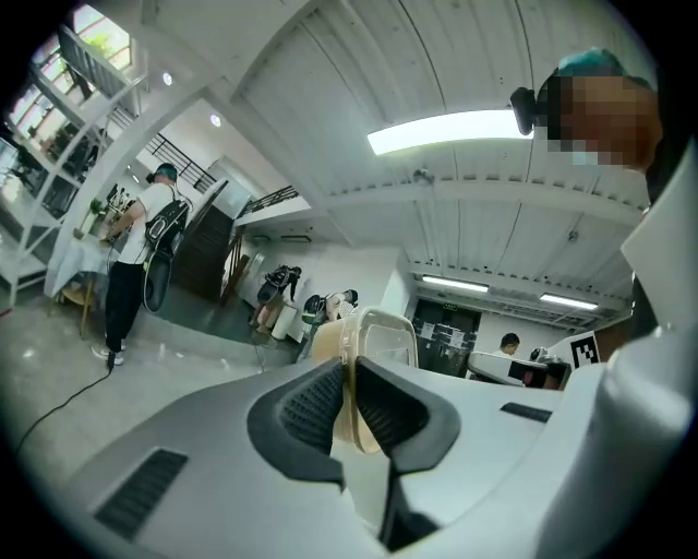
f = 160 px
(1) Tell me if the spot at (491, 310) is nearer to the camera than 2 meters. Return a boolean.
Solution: False
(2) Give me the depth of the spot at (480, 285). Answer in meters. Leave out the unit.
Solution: 2.57
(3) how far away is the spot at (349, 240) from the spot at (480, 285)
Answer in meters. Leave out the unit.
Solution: 2.77
